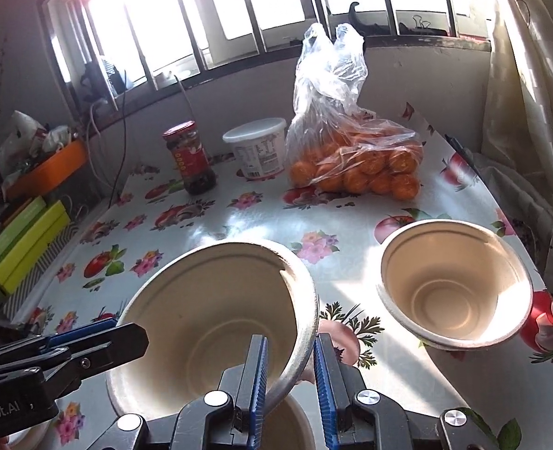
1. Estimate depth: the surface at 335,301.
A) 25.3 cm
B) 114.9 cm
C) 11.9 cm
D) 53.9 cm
A)
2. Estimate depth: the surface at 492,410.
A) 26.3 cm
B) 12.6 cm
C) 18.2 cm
B)
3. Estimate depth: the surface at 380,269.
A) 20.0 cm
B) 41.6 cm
A)
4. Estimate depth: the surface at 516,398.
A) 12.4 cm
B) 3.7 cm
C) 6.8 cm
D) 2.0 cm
A)
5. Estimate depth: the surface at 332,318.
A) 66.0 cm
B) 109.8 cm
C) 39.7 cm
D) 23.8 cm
D)
